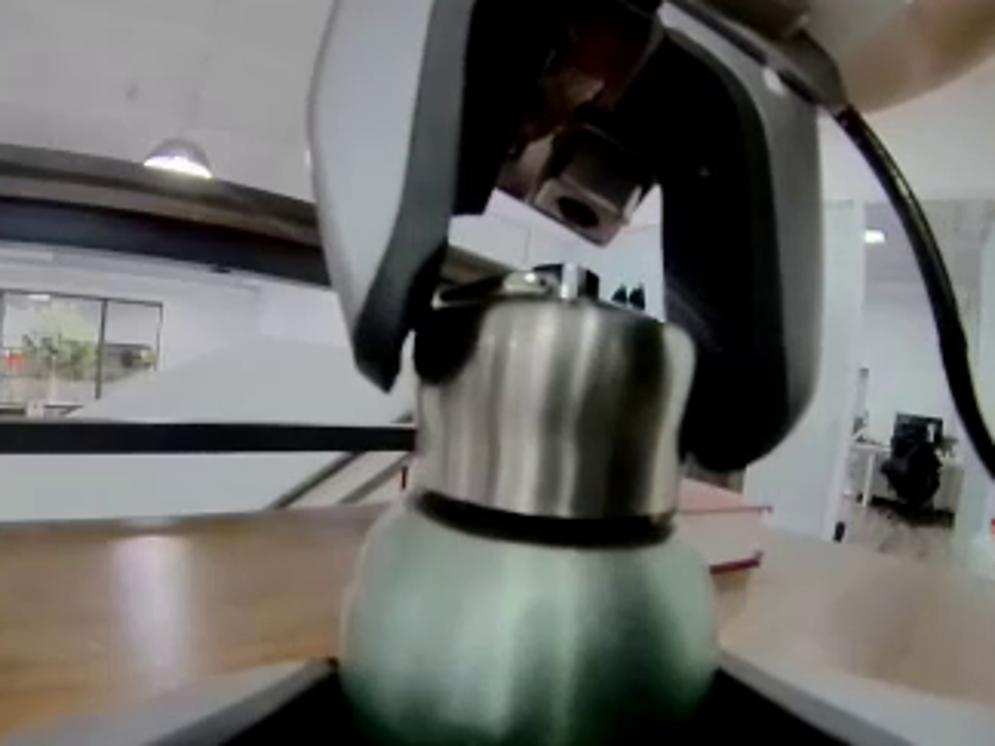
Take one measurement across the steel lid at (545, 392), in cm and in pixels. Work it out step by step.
Actual size: about 5.1 cm
Endpoints: (417, 377), (683, 408)
Size in pixels = sqrt((683 - 417)^2 + (408 - 377)^2) = 268 px
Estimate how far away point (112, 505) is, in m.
1.274
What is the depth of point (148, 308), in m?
4.572
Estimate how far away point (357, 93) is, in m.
0.057
